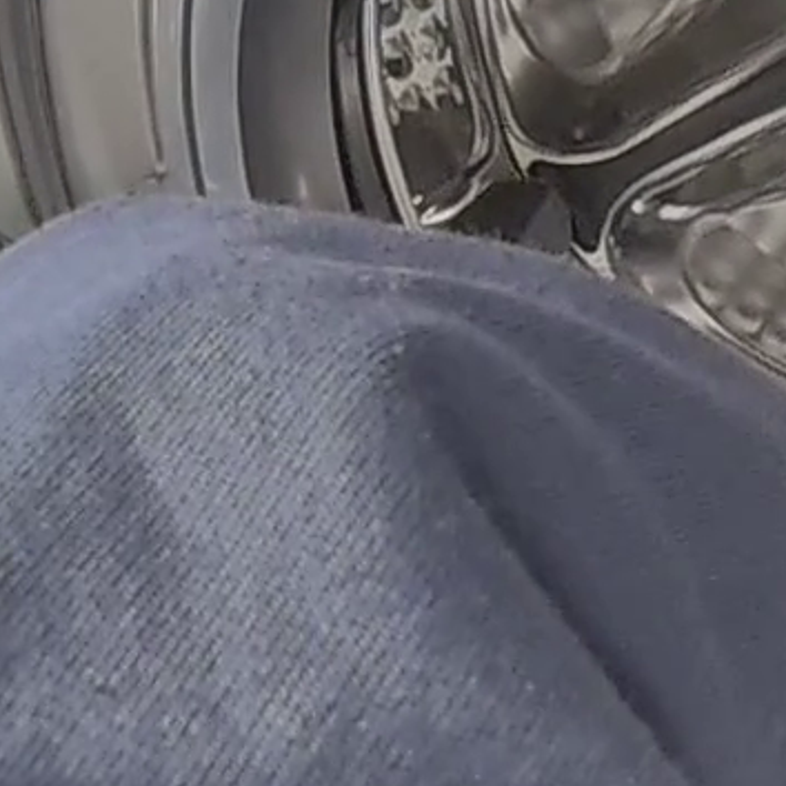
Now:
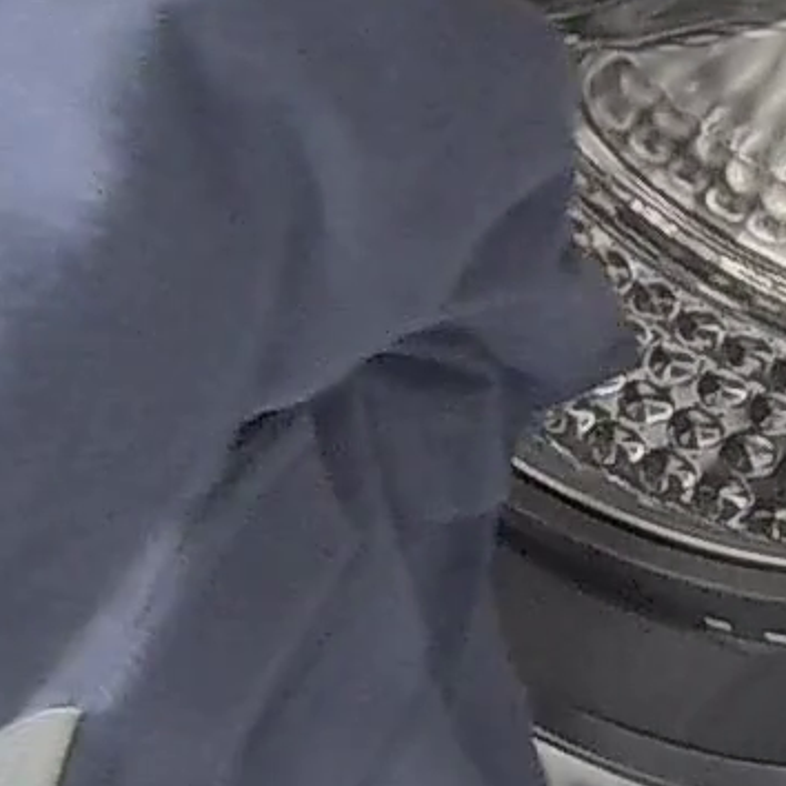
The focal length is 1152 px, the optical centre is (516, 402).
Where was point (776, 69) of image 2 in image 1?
out of view
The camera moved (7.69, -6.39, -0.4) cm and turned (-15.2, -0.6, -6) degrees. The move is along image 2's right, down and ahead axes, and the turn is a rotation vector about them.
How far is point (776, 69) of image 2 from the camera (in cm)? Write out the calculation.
In image 1: out of view, so can't triangulate
Depth ≈ 49.5 cm
